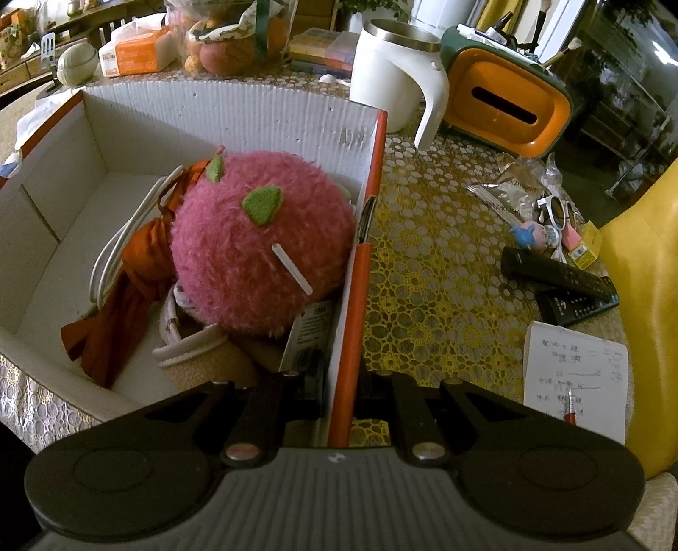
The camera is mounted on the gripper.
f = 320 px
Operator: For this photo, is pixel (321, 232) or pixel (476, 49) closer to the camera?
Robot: The nearer one is pixel (321, 232).
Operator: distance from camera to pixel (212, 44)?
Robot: It's roughly 0.34 meters from the lens.
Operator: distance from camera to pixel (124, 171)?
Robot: Around 0.26 meters.
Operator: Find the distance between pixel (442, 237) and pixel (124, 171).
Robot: Around 0.34 meters, point to point.
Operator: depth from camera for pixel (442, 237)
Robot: It's roughly 0.29 meters from the lens.
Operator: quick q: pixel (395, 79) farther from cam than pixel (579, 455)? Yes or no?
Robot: yes
